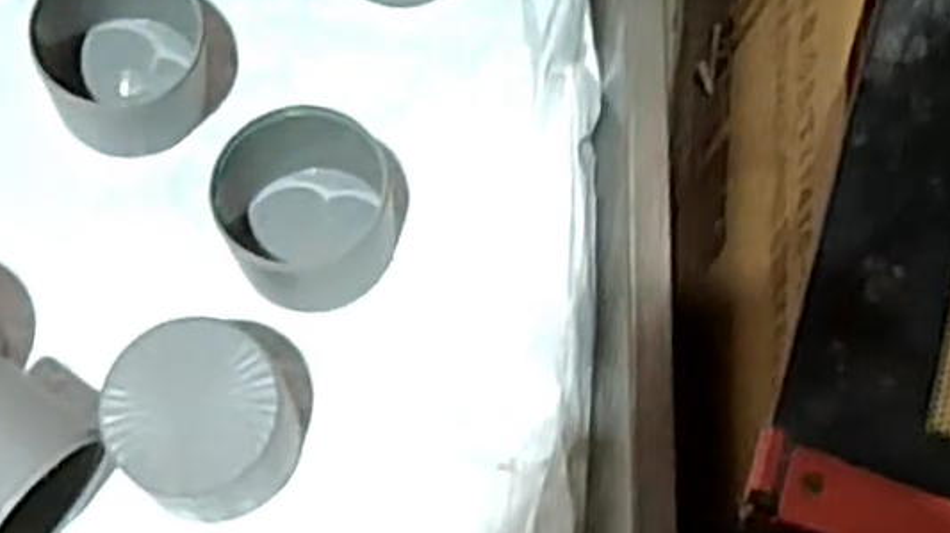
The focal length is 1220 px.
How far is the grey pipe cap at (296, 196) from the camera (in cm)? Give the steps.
Edges: (308, 106), (308, 313)
Real size: about 13.0 cm
Size in pixels = 313 - 106 = 207 px
Distance = focal length * real size / size in pixels = 1220 * 13.0 / 207 = 76.6 cm
